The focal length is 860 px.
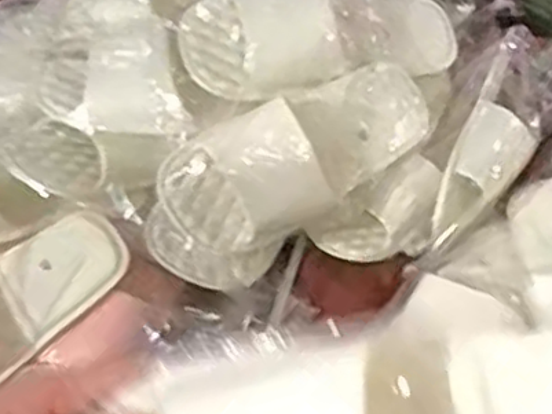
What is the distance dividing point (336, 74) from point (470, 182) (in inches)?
5.67

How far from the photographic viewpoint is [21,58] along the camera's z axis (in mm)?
822

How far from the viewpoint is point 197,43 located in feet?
2.417

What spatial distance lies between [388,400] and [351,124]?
47.5 centimetres

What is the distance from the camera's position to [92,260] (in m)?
0.692

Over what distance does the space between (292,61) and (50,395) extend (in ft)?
1.455

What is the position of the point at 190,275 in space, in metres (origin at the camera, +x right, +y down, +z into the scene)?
(-0.070, 0.058, 0.710)

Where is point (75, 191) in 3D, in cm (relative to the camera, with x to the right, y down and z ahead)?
(-16.3, -1.1, 71.5)

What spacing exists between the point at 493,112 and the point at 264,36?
0.205m

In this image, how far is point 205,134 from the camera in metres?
0.699

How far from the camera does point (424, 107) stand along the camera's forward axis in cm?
76.9

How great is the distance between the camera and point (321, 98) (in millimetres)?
742

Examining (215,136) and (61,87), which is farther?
(61,87)

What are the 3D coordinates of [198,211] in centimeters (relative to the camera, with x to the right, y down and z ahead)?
(-6.1, 0.4, 69.1)

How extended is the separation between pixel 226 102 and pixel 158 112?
0.055 m

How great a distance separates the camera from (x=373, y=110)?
0.754 metres

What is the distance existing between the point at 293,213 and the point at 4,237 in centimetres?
23.3

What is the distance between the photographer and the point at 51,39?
0.835 metres

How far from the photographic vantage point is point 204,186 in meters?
0.695
